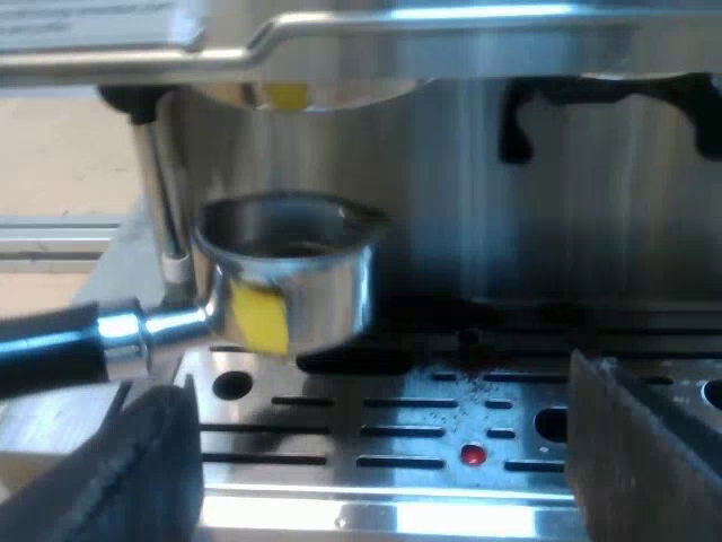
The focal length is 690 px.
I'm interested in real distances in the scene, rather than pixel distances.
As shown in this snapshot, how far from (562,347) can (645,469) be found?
256 millimetres

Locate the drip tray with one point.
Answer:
(430, 435)

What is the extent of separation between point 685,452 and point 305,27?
0.13 m

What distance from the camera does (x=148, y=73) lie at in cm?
18.0

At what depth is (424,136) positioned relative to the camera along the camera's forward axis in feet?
1.01

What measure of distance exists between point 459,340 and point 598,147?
0.364 feet

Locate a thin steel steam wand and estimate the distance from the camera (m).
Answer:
[158, 191], 0.324 m

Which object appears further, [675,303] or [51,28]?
[675,303]

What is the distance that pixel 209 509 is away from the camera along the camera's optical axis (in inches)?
10.93

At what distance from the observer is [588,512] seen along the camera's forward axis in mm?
103

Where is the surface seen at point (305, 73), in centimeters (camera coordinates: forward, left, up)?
(17.6, 1.7, 5.3)

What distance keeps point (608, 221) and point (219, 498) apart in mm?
217

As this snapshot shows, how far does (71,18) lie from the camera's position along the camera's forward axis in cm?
17.6

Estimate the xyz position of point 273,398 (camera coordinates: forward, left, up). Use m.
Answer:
(0.318, 0.045, -0.053)

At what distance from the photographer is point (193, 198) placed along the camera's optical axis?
336 millimetres

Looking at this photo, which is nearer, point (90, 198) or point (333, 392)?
point (333, 392)

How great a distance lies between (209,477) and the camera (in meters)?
0.29

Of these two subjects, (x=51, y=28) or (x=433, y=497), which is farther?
(x=433, y=497)

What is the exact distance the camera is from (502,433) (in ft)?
0.97
